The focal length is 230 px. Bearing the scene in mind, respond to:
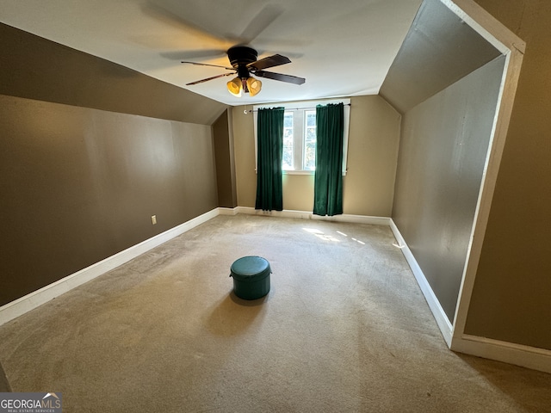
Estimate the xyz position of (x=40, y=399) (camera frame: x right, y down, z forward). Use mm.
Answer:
(-1290, 1062, 1246)

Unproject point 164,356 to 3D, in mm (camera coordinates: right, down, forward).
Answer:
(-771, 1047, 1580)

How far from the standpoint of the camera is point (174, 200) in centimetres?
374

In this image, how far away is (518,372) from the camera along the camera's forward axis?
1.45 meters

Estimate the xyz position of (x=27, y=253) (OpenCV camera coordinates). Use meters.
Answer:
(-2.22, 0.42, 2.03)

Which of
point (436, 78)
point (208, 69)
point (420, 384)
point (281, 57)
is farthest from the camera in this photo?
point (208, 69)

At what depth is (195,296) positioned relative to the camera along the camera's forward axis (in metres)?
2.24

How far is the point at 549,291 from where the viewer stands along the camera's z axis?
1.36 meters

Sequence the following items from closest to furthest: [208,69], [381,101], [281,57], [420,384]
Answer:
[420,384] < [281,57] < [208,69] < [381,101]

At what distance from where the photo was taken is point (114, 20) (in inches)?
58.1

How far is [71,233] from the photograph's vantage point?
93.0 inches

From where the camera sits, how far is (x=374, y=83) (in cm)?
308

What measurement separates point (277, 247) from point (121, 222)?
6.81 ft

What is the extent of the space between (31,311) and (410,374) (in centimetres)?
309

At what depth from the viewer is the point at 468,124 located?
1551mm

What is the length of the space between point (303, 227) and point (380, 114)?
2329 mm

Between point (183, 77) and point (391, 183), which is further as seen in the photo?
point (391, 183)

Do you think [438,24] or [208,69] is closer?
[438,24]

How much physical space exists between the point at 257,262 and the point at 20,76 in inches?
96.8

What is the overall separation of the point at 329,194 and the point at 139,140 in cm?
317

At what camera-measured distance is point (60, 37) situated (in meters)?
1.65

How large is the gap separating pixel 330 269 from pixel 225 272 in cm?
125

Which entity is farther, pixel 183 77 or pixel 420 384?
pixel 183 77
